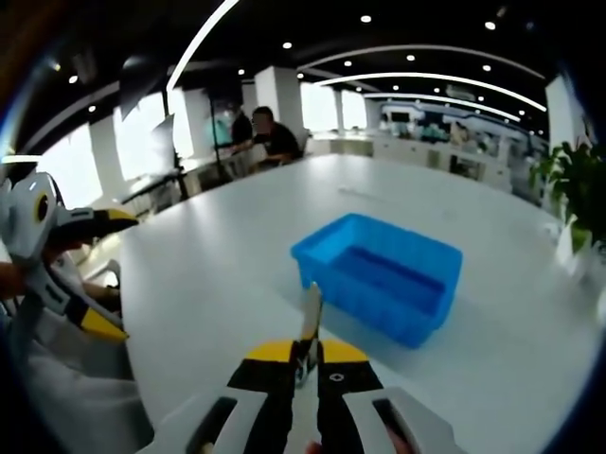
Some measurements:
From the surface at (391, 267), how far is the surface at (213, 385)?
25.0 centimeters
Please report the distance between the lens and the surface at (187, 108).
294.4 centimeters
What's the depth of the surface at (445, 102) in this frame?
313.2 centimeters
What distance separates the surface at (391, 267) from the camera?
25.0 centimeters
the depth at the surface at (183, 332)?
18.5 centimeters
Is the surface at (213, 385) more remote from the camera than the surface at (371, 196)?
no
